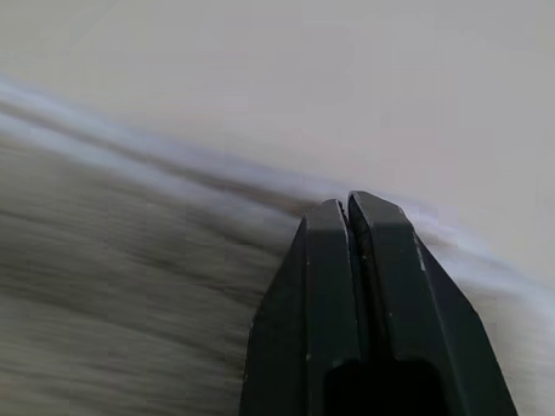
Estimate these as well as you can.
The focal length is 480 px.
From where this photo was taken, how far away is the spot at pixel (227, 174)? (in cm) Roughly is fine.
10 centimeters.

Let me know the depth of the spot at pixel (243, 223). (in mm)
Looks like 97 millimeters.

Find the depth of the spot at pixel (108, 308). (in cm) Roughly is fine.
It's about 8 centimeters away.

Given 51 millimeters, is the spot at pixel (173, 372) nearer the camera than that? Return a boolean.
false

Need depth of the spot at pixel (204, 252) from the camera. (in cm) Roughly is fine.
Roughly 9 centimeters from the viewpoint.

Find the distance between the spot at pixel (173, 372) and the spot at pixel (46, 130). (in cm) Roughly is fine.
Best guess: 6 centimeters.

